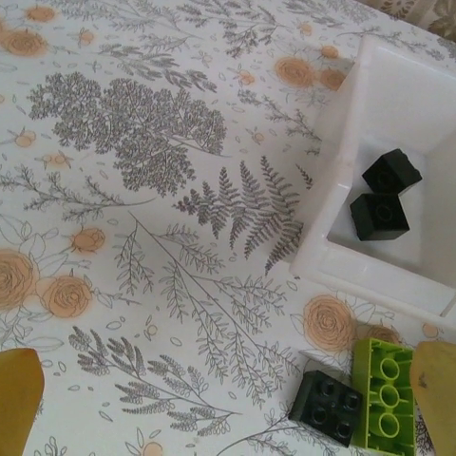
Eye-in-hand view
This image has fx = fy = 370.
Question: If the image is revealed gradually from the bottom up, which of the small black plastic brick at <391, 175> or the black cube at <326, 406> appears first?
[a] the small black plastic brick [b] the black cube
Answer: [b] the black cube

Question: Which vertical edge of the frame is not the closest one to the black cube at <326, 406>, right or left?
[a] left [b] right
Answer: [a] left

